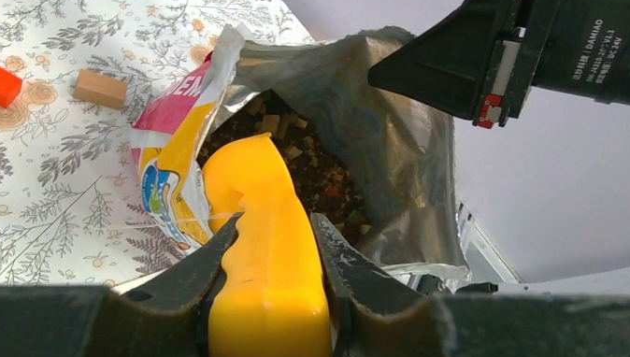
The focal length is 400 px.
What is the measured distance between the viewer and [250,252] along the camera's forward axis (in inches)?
3.86

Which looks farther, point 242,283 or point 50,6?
point 50,6

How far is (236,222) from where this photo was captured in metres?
0.129

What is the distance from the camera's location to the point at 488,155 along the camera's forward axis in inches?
30.50

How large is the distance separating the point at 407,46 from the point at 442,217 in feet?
0.381

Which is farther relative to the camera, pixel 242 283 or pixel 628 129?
pixel 628 129

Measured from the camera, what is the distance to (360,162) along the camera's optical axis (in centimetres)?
35.8

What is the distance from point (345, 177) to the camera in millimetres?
379

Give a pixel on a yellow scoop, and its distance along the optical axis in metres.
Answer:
(265, 270), 0.086 metres

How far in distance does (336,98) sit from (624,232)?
68.7 centimetres

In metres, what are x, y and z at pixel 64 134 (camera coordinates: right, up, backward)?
(-0.263, 0.047, -0.401)

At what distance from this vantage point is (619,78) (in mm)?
208

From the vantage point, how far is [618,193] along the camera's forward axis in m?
0.715

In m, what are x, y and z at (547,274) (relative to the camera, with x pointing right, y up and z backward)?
(0.484, -0.200, -0.876)

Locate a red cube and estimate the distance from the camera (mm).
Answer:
(1, 86), 356 mm

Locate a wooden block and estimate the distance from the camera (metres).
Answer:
(100,89), 0.418 metres

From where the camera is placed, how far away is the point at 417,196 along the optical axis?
29.8 centimetres

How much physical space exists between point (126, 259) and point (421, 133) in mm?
310

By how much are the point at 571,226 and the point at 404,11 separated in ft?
1.667

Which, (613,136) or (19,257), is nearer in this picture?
(19,257)
